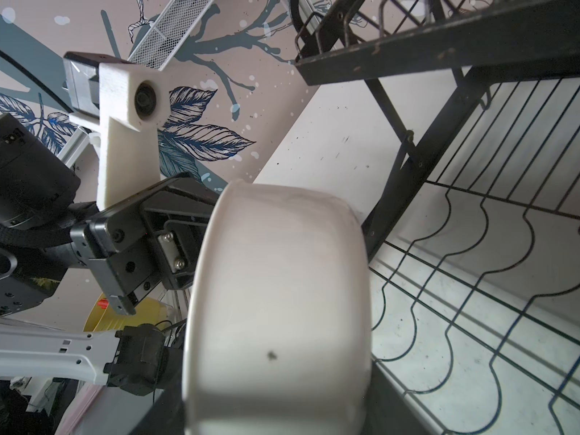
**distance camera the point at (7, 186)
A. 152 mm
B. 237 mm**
A

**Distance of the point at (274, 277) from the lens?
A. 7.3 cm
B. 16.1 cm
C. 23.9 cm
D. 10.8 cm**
A

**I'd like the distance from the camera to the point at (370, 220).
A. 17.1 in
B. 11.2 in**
B

